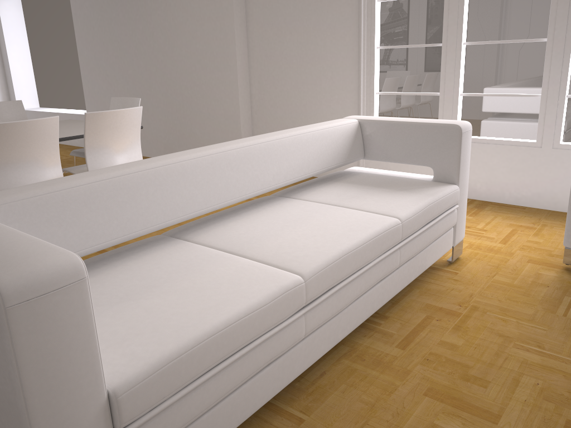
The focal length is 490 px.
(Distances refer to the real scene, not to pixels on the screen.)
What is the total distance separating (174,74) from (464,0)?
349 centimetres

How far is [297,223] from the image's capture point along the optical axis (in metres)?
2.20

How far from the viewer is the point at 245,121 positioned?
561cm

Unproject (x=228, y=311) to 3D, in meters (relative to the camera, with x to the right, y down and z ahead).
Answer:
(-0.17, 0.32, 1.47)

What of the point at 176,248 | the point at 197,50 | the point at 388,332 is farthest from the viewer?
the point at 197,50

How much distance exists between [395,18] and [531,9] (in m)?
1.12

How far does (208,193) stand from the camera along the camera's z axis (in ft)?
7.05

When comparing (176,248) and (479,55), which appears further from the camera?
(479,55)

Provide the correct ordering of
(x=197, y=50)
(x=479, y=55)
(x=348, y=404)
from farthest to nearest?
(x=197, y=50), (x=479, y=55), (x=348, y=404)

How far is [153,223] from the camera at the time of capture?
1.93m

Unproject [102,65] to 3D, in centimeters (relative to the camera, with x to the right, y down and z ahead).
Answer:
(-258, -195, 696)

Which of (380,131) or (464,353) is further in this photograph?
(380,131)

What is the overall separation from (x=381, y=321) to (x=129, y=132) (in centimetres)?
241

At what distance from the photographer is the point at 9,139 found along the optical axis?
3059 millimetres

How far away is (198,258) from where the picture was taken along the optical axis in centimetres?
186

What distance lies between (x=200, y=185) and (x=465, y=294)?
4.99ft

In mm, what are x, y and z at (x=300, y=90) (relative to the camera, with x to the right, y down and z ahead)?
(154, -1188, 5164)

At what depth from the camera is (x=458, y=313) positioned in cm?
244

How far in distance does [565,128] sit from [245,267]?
10.3 feet

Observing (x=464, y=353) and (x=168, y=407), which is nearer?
(x=168, y=407)

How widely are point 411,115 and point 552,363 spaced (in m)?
2.89

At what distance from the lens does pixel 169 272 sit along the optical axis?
5.73ft

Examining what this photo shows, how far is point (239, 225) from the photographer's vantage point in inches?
86.7
